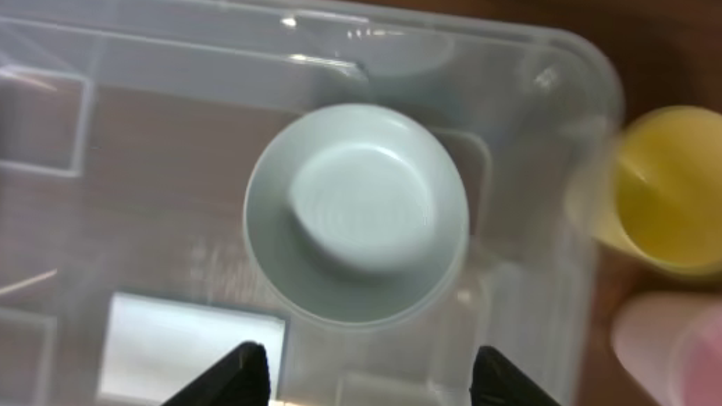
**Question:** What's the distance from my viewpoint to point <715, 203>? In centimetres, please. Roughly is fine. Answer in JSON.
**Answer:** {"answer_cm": 22}

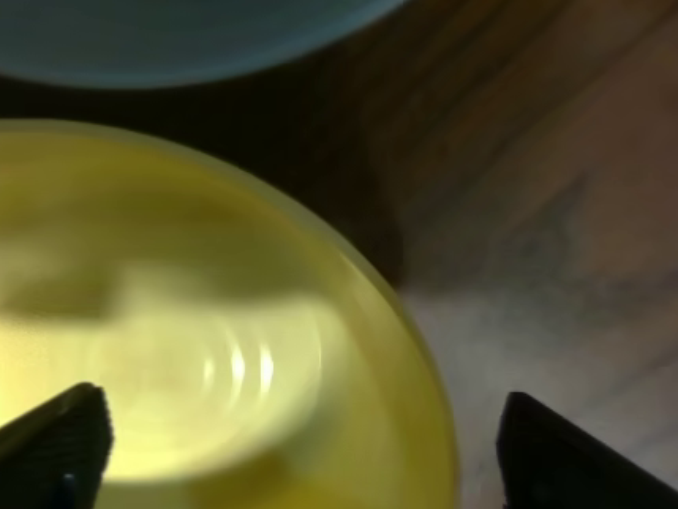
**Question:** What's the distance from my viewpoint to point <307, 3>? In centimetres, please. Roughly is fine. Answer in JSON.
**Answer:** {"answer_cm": 10}

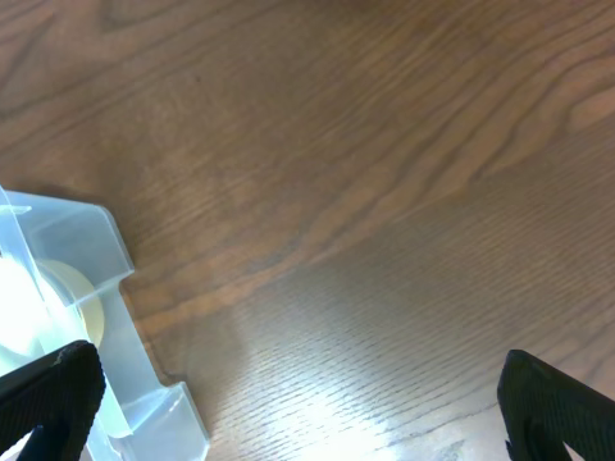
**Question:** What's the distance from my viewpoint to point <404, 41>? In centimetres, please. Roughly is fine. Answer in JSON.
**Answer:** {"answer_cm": 32}

